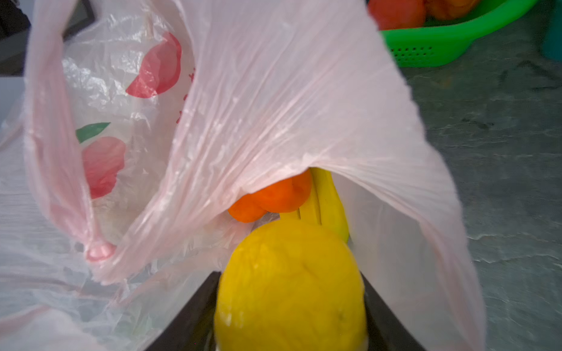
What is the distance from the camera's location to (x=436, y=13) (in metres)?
0.23

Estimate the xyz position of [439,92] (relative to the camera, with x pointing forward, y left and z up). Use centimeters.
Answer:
(24.8, -19.9, 9.8)

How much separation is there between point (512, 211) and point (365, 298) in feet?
0.78

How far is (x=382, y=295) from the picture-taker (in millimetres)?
78

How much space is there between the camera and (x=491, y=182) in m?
0.21

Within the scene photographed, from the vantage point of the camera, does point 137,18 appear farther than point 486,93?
No

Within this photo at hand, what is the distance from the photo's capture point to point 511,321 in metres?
0.20

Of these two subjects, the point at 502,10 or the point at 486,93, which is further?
the point at 486,93

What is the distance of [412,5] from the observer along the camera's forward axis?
217mm

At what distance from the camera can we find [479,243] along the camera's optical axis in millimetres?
213

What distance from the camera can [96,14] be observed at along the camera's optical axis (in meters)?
0.13

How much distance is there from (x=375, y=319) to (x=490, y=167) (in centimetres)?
24.8

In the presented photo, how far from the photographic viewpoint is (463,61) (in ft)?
0.79

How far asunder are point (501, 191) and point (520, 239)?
45 mm

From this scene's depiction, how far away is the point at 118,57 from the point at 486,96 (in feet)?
1.19

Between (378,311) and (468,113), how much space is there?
0.876 feet

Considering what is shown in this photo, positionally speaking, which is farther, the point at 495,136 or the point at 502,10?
the point at 495,136

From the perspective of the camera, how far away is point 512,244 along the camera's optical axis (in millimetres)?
202

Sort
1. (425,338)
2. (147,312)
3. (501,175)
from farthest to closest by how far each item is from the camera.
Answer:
(147,312)
(501,175)
(425,338)

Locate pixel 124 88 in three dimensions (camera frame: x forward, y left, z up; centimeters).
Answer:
(14.8, 11.5, 6.1)

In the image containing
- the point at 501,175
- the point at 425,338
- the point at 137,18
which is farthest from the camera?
the point at 501,175

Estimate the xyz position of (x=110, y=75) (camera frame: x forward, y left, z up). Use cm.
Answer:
(14.5, 12.3, 6.8)
